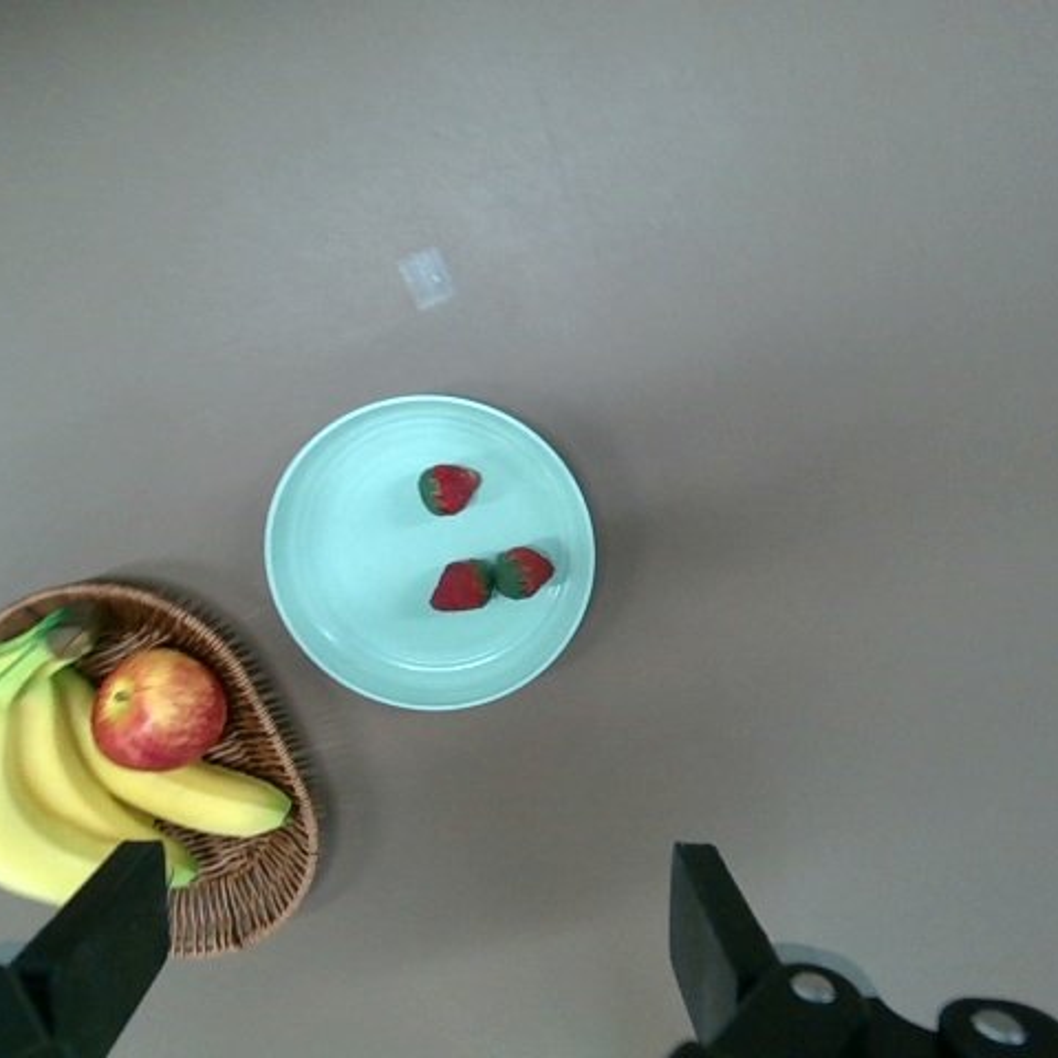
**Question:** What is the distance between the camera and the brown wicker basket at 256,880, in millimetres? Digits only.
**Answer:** 593

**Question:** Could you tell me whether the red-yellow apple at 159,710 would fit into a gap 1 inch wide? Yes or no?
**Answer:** No

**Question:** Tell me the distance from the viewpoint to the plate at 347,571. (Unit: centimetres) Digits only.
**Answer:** 53.8

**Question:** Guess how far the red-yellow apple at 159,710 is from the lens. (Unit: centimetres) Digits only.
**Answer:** 50.4

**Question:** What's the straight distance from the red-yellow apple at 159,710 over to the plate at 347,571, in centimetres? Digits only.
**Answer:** 13.8

